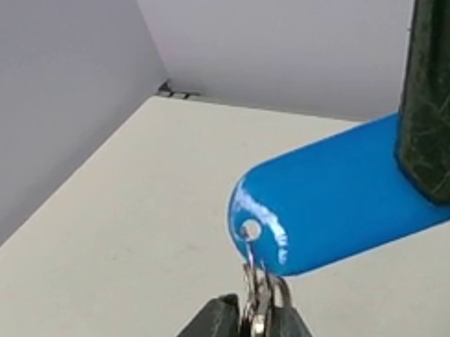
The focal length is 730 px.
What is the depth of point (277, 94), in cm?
95.7
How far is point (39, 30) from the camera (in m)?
0.87
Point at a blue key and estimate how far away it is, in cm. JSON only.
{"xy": [331, 199], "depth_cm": 13.1}
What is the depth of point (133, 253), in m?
0.79
